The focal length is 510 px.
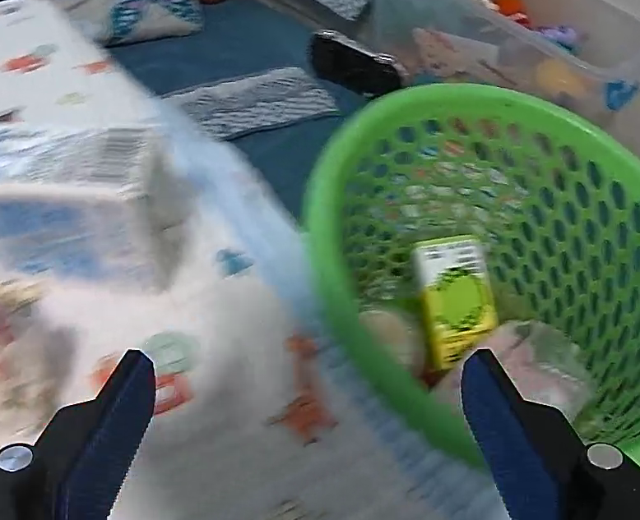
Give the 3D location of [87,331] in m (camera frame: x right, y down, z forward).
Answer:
(-0.099, 0.032, 0.201)

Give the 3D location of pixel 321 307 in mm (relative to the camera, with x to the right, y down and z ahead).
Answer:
(1, 21, 220)

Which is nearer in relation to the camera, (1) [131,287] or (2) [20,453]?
(2) [20,453]

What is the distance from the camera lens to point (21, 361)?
152mm

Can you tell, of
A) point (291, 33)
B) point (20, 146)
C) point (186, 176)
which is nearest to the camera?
point (20, 146)

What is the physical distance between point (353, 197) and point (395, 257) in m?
0.120

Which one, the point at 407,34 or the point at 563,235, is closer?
the point at 563,235

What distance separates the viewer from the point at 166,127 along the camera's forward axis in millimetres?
289

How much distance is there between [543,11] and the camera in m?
0.774

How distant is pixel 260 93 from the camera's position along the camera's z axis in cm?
81.2

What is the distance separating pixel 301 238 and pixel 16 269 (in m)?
0.139

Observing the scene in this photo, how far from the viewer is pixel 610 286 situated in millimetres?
348

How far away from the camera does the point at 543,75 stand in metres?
0.584

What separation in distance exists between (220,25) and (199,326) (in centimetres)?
93.4

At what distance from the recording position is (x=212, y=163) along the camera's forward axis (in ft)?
0.896

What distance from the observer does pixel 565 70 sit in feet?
1.823

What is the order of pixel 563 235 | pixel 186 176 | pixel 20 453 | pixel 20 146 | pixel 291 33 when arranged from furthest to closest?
1. pixel 291 33
2. pixel 563 235
3. pixel 186 176
4. pixel 20 146
5. pixel 20 453

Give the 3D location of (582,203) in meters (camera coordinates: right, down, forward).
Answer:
(0.204, -0.041, 0.353)

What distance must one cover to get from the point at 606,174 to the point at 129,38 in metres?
0.890

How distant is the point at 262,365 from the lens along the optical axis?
20.1cm

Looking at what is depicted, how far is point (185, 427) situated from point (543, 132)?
31.2cm

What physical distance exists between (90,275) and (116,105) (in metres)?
0.144

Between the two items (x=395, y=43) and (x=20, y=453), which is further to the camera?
(x=395, y=43)
